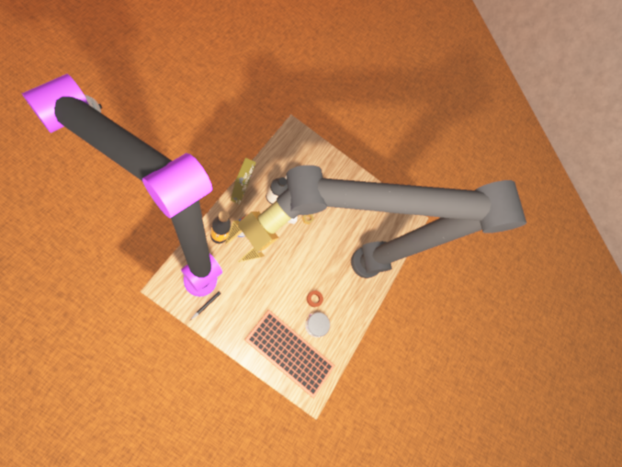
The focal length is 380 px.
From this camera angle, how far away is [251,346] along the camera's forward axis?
1.267 meters

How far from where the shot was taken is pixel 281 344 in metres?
1.287

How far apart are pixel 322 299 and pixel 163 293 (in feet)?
1.786

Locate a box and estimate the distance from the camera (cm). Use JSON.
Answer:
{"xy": [243, 180], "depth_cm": 122.9}

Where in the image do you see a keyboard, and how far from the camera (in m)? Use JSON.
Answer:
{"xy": [290, 353], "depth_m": 1.291}

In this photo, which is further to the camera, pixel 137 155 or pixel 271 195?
pixel 271 195

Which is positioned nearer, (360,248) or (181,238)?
(181,238)

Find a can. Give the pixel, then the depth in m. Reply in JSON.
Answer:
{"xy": [317, 324], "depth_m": 1.323}

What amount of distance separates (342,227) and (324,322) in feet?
1.230

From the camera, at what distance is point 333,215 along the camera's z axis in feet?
4.912

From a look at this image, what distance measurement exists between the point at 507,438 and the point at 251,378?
160.1 cm

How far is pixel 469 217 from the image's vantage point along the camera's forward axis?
901 millimetres

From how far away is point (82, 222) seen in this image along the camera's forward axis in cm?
198.7

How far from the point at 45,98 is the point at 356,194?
2.177 feet

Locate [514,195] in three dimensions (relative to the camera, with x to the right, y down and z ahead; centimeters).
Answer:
(45.2, -8.5, 87.6)

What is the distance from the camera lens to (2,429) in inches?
65.23

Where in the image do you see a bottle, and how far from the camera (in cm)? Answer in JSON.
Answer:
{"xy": [276, 189], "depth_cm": 132.9}

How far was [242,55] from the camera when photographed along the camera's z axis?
2.571 m

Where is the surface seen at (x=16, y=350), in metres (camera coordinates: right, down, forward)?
(-1.401, 0.559, 1.750)

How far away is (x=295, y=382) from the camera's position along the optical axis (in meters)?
1.271
